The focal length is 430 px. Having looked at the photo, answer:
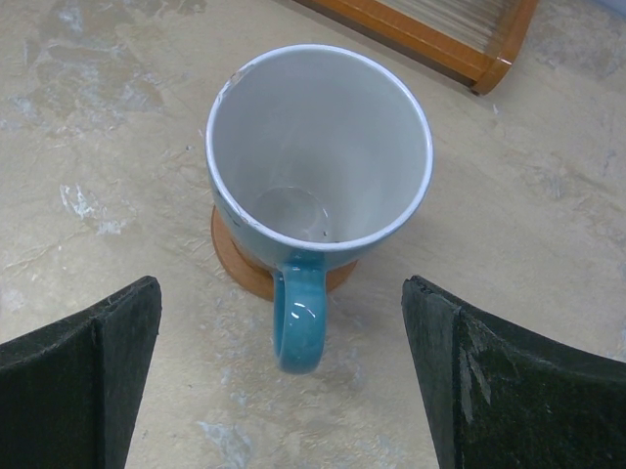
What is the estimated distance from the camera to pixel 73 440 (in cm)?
8.4

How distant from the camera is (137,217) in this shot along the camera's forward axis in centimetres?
23.9

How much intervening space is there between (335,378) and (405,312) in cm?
10.0

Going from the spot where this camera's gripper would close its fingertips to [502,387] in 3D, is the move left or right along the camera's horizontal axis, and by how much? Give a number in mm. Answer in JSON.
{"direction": "right", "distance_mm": 48}

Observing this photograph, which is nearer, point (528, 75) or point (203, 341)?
point (203, 341)

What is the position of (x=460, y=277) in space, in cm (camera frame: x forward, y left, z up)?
(26.5, -8.9, -2.7)

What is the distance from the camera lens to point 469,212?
28.1cm

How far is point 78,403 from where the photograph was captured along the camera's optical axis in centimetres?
8.7

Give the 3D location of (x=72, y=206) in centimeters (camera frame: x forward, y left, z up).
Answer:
(23.5, 13.8, 1.6)

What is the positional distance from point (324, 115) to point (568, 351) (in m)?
0.136

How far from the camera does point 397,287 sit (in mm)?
256

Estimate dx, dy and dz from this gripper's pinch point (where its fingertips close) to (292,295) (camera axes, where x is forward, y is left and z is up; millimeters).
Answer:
(3, -4, -4)

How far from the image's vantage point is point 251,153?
19.5 centimetres

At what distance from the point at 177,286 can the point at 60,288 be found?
62 millimetres

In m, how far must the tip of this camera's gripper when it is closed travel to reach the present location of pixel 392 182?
0.065

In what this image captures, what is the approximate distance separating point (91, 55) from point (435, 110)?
232mm

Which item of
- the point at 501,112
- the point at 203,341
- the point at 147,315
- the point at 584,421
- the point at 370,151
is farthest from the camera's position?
the point at 501,112

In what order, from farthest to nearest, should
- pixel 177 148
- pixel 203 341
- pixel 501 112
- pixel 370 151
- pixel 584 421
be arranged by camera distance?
pixel 501 112 > pixel 177 148 > pixel 203 341 > pixel 370 151 > pixel 584 421

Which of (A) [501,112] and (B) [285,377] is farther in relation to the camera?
(A) [501,112]

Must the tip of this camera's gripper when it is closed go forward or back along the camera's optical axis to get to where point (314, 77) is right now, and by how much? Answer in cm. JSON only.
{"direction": "forward", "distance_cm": 2.3}

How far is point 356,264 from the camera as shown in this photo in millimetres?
255

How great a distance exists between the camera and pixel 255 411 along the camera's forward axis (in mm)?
220

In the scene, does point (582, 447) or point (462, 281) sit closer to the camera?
point (582, 447)

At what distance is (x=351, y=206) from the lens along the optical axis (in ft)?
0.716

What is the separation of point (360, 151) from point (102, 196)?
15.1cm

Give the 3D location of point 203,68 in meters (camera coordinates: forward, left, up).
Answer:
(0.278, 0.072, 0.110)

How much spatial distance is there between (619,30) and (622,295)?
222 mm
